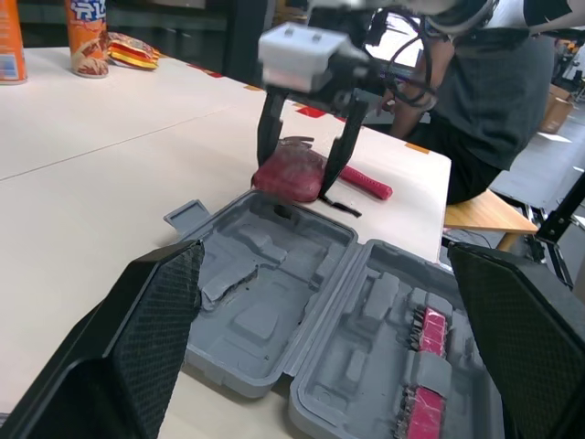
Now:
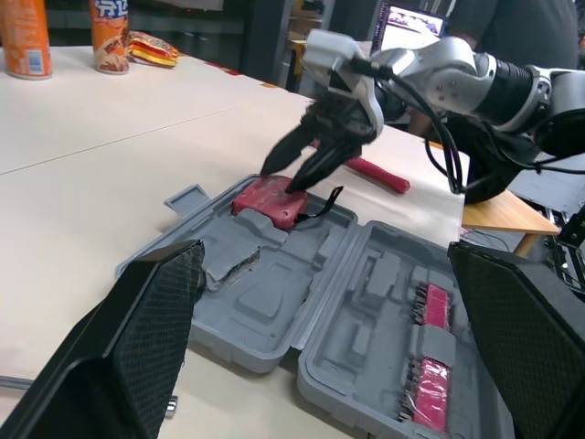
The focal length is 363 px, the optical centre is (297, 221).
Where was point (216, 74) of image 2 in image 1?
[198, 77]
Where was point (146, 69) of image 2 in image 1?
[126, 71]
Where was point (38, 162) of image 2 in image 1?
[14, 179]
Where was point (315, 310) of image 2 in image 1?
[308, 336]
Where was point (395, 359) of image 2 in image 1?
[389, 385]
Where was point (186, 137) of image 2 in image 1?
[170, 147]
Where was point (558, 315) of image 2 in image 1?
on the gripper
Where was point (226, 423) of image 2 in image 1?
out of view
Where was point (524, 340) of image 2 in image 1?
on the gripper
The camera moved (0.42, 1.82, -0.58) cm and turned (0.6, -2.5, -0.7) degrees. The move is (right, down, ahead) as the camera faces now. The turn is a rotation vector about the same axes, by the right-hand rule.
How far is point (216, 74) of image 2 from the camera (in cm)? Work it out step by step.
In image 1: (198, 77)
Lens distortion: small
Corrected for the turn = (198, 77) rotated by (-0.6, 2.5, 0.7) degrees = (217, 82)
Parallax in y = 82 − 74 = 8 px, too small to triangulate
Depth by eye ≈ 73.7 cm
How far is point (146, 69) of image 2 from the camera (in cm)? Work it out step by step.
In image 1: (126, 71)
Lens distortion: small
Corrected for the turn = (126, 71) rotated by (-0.6, 2.5, 0.7) degrees = (147, 76)
Parallax in y = 76 − 69 = 7 px, too small to triangulate
Depth by eye ≈ 66.3 cm
